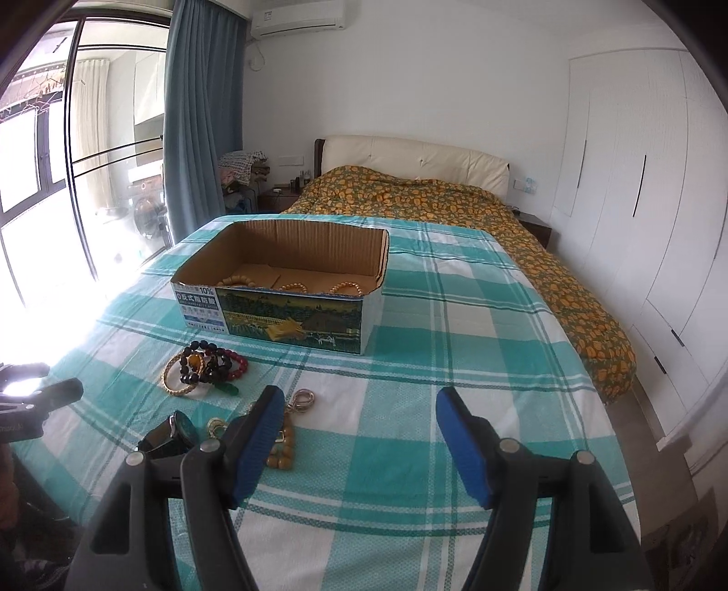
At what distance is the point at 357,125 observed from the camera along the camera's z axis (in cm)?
207.2

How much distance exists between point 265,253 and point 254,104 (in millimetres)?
2558

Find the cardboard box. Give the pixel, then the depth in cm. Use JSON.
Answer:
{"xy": [291, 314], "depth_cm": 31.7}

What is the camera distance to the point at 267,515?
180mm

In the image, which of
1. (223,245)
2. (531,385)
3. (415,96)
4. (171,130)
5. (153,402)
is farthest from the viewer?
(415,96)

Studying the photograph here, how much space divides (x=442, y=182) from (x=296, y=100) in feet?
5.052

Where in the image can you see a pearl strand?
(335, 287)

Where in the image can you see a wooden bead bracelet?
(237,281)

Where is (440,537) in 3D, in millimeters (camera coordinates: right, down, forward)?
(67, 183, 168)

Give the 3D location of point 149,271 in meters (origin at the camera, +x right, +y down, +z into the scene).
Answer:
(-0.486, -0.101, 0.509)

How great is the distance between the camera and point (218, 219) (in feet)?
2.633

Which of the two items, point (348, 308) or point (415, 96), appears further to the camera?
point (415, 96)

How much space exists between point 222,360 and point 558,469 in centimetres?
33.9

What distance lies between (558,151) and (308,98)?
8.021 ft

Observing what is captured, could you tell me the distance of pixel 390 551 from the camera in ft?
0.524

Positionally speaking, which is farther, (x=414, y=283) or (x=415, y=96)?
(x=415, y=96)

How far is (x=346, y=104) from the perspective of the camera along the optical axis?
1.965 meters

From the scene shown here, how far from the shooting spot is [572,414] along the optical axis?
0.256 meters

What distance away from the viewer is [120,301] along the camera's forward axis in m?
0.413

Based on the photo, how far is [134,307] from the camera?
0.398 m
